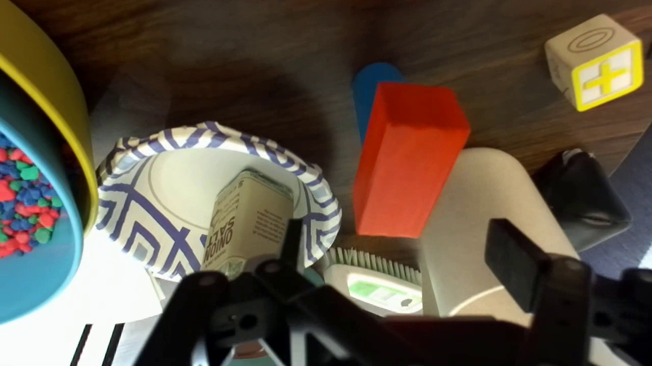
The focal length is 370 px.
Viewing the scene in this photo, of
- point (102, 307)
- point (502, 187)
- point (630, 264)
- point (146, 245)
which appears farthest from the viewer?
point (630, 264)

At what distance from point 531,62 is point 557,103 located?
3.6cm

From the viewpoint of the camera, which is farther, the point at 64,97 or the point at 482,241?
the point at 482,241

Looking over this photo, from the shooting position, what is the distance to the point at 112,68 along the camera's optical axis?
195mm

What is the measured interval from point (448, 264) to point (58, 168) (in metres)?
0.187

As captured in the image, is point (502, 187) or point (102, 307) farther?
point (102, 307)

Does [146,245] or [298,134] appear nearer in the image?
[298,134]

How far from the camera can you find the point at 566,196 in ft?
0.760

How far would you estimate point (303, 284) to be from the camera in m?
0.106

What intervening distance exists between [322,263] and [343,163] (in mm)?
106

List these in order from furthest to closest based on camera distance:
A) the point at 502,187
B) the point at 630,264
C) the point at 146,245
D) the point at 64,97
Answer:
the point at 630,264, the point at 146,245, the point at 502,187, the point at 64,97

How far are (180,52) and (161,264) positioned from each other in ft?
0.499

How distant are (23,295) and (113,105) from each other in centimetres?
11.0

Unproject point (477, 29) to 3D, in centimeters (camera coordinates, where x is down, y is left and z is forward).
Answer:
(-7.7, -7.3, 18.5)

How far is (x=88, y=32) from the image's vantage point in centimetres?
18.1

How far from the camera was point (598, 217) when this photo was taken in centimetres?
22.3

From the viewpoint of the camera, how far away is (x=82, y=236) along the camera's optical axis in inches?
6.39

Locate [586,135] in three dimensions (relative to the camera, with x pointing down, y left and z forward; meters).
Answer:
(-0.031, -0.161, 0.234)

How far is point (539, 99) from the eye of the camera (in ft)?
0.703

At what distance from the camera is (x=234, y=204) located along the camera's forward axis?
8.96 inches

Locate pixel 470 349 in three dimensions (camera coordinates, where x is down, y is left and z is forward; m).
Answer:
(0.038, -0.033, 0.086)

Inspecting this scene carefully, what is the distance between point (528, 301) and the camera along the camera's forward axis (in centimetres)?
13.0

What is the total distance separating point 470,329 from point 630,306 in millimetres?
56
